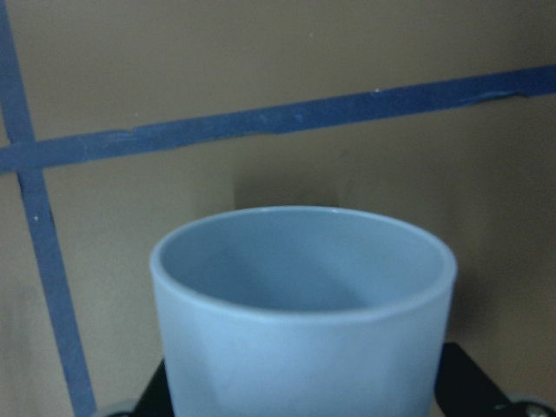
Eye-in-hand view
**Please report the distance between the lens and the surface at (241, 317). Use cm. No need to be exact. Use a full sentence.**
The range from the camera to the surface at (241, 317) is 9 centimeters.

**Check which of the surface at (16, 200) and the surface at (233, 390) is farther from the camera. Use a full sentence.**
Of the surface at (16, 200) and the surface at (233, 390), the one farther from the camera is the surface at (16, 200).

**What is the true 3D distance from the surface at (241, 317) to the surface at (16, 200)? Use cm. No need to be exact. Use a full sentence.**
Measured in 3D, the distance from the surface at (241, 317) to the surface at (16, 200) is 11 centimeters.

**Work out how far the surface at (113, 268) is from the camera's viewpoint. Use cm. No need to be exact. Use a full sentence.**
The camera sees the surface at (113, 268) at a depth of 16 centimeters.

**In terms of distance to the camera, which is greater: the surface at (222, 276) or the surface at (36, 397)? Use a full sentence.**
Measured from the camera, the farther of the surface at (222, 276) and the surface at (36, 397) is the surface at (36, 397).

